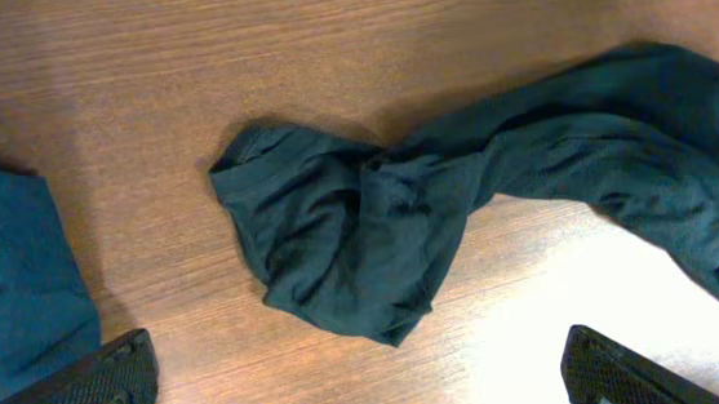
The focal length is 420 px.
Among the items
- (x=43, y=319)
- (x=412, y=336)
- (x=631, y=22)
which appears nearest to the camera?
(x=43, y=319)

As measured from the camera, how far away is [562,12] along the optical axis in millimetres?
369

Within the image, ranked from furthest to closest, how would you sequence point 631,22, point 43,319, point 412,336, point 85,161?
point 631,22 > point 412,336 > point 85,161 > point 43,319

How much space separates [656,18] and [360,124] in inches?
11.91

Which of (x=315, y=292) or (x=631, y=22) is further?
(x=631, y=22)

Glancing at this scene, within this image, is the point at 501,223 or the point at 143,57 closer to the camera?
the point at 143,57

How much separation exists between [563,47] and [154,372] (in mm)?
399

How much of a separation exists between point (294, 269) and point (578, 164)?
0.852 feet

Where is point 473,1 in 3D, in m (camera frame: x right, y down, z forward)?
(0.097, -0.170, 0.353)

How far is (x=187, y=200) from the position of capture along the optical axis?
31.5 centimetres

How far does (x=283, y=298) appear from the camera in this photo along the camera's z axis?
0.321 meters

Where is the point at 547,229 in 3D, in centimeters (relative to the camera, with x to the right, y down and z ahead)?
(16.8, 2.4, 37.1)

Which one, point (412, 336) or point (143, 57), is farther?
point (412, 336)

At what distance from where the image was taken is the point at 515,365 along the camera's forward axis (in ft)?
1.208

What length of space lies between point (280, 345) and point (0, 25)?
0.996 feet

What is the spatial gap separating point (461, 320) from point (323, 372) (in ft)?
0.405

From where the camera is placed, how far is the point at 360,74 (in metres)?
0.337

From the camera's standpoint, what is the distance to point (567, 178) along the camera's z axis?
36.8 cm

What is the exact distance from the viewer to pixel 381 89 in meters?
0.341

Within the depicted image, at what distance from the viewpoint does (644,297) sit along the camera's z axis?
0.392m

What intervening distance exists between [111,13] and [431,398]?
391 mm

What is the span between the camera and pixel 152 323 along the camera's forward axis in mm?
312

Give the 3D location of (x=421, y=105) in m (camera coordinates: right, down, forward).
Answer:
(0.051, -0.080, 0.347)
